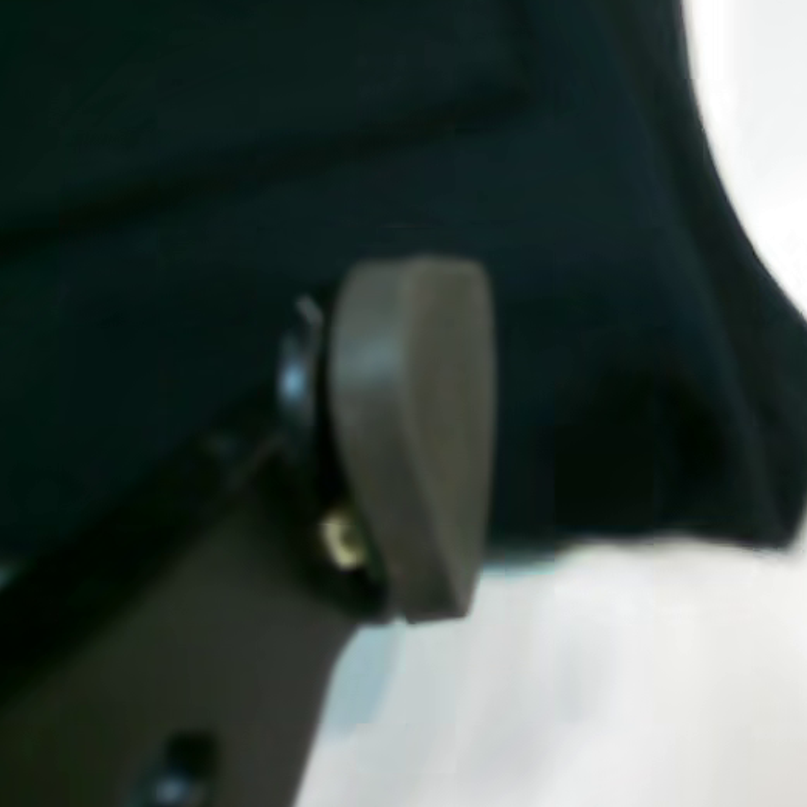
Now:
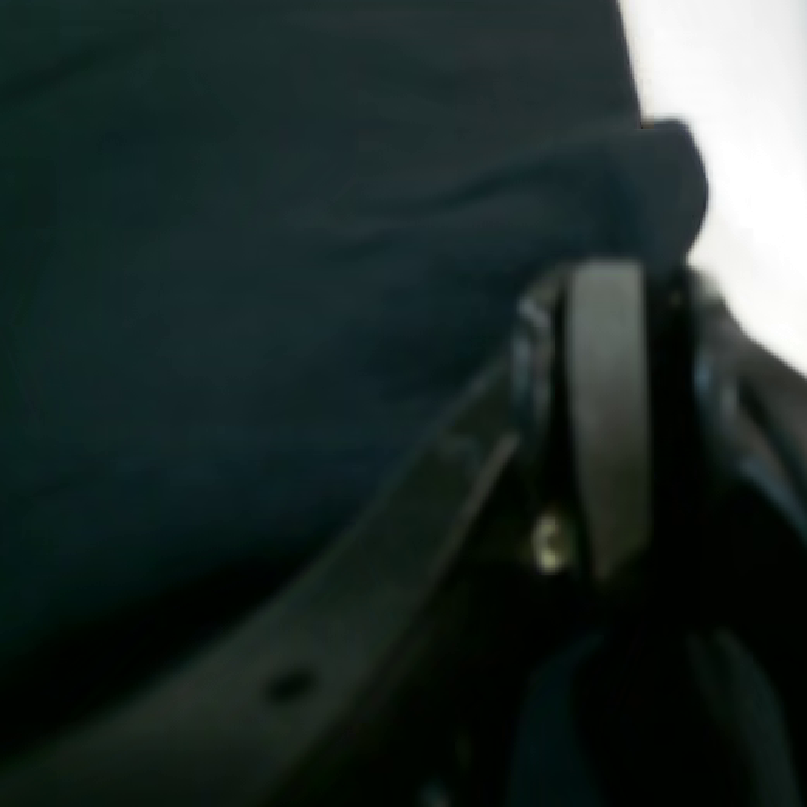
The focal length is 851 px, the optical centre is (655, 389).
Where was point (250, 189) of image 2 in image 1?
out of view
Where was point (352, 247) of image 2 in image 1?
out of view
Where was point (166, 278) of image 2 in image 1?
out of view
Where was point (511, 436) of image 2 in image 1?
on the gripper
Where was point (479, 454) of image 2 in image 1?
on the gripper
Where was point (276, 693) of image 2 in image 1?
on the gripper
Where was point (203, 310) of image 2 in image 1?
out of view
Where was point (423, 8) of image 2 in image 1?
out of view
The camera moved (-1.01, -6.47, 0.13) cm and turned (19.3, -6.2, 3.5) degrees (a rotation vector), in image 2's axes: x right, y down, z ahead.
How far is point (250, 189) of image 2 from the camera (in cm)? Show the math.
In image 1: out of view, so can't triangulate
Estimated depth ≈ 18.5 cm
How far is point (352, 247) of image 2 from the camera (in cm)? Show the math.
In image 1: out of view, so can't triangulate
Estimated depth ≈ 18.0 cm
